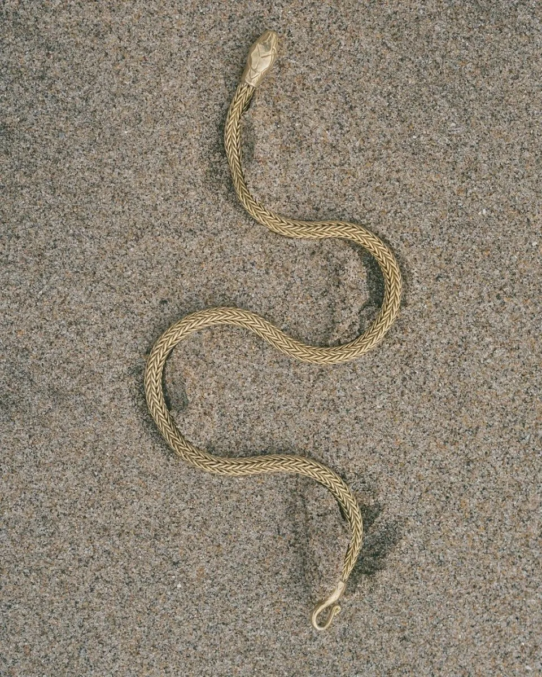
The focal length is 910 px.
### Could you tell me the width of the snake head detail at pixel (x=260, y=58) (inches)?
0.2

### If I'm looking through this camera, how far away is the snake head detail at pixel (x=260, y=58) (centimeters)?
15.8

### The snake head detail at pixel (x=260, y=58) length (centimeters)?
1.0

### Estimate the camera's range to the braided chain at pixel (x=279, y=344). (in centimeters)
16.3

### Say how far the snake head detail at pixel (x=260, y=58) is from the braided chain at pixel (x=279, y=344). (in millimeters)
50

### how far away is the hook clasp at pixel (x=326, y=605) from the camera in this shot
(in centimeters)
16.3

